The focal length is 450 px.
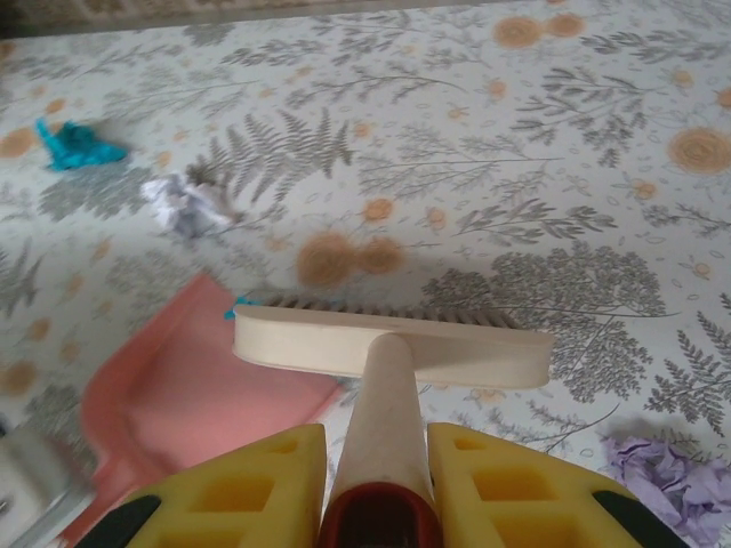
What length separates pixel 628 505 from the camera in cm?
6.0

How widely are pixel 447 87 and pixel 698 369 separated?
278 mm

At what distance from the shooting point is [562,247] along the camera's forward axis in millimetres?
306

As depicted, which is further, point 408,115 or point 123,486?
point 408,115

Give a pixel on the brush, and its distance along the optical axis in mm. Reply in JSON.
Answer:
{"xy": [394, 348], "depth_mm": 176}

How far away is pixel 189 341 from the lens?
327 millimetres

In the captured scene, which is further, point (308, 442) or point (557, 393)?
point (557, 393)

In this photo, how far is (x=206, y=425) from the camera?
0.301 metres

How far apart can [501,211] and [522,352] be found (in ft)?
0.506

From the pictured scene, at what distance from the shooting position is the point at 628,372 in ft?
0.880

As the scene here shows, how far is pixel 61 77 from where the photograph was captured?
479 mm

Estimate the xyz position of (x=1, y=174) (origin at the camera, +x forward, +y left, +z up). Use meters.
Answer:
(0.434, 0.361, 0.098)

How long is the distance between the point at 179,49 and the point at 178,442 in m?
0.391

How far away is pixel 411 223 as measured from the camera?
33.4 centimetres

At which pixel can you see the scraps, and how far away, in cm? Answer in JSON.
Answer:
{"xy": [189, 206], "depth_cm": 34.8}

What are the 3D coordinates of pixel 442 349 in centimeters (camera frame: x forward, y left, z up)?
(19.6, -3.2, -3.4)

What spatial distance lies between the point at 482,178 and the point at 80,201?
35.4 centimetres

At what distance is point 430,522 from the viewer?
0.221 feet

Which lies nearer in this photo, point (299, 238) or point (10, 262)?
point (299, 238)
